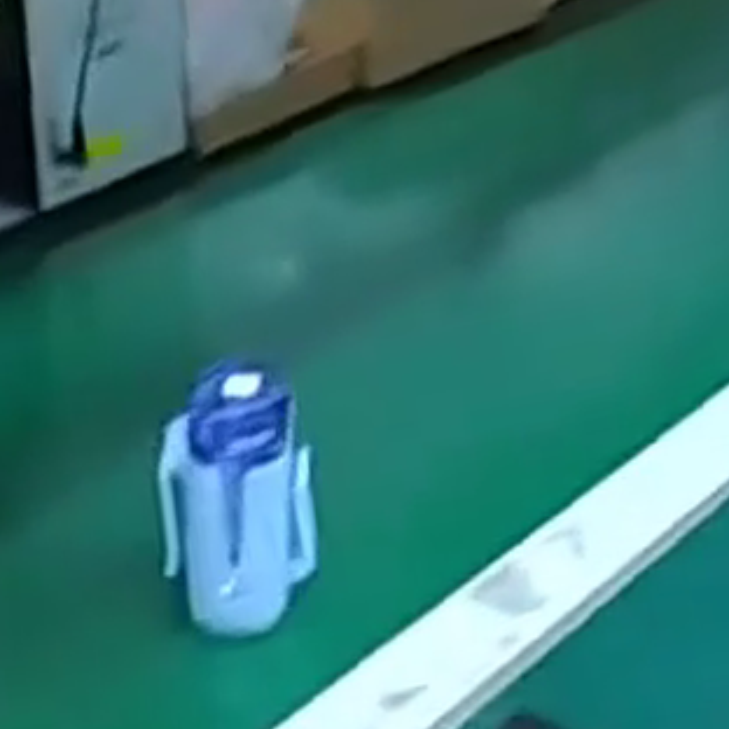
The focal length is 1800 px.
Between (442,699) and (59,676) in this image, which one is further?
(59,676)

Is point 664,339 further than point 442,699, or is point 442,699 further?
point 664,339

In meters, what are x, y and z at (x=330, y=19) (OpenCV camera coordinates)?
(-0.022, -0.223, 1.180)

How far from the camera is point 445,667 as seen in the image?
0.65 metres

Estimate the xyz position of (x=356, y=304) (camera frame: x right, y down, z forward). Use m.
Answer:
(-0.006, -0.042, 1.275)

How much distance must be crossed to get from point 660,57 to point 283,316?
491 millimetres

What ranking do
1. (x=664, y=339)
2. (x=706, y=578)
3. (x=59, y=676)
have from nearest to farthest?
(x=706, y=578) → (x=59, y=676) → (x=664, y=339)

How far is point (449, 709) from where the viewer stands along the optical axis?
62.8cm

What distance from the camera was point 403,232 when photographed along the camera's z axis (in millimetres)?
1315

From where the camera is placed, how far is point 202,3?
109.8cm

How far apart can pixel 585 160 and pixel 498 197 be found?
0.10 meters

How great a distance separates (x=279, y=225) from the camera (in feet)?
3.95

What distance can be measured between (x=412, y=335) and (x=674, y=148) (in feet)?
1.18

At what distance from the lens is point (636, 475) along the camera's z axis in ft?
2.64

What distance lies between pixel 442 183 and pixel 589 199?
0.582 ft

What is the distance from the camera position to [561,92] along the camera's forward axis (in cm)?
142.7

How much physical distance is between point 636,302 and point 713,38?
0.25 meters

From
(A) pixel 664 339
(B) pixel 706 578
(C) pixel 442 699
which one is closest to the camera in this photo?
(C) pixel 442 699

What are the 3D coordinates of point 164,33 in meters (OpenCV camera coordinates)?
(-0.112, -0.185, 1.019)

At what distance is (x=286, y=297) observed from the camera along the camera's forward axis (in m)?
1.20

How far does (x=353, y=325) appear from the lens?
4.175 ft

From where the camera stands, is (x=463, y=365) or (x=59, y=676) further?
(x=463, y=365)

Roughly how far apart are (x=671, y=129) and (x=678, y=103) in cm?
2.6
